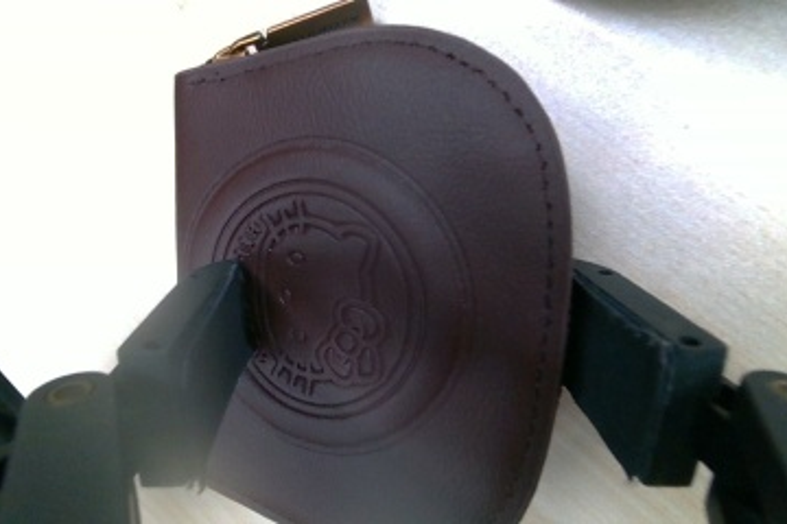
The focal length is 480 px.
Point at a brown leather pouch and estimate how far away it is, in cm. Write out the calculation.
Pixel: (372, 169)
Opposite edges: (252, 276), (569, 272)
Apparent size = √((569 − 252)² + (276 − 272)²) = 317 px
Real size ≈ 6.1 cm
Distance from the camera = focal length × real size ÷ apparent size = 480 × 6.1 ÷ 317 = 9.2 cm
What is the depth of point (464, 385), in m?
0.088
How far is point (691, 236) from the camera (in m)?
0.094
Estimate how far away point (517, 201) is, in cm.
8.0
